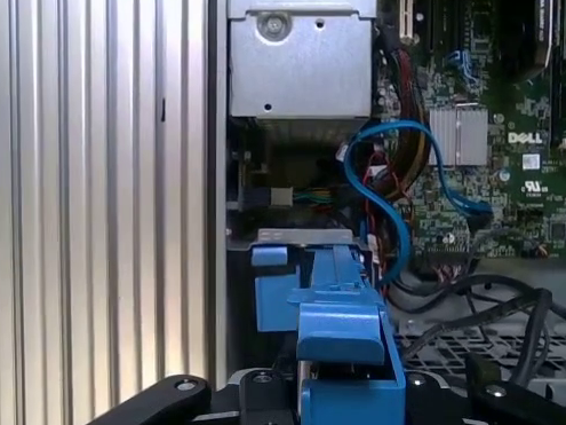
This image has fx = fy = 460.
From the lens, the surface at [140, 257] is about 36cm away.
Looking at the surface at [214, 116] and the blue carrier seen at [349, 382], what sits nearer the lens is the blue carrier seen at [349, 382].
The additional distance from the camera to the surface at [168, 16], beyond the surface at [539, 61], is 9cm.
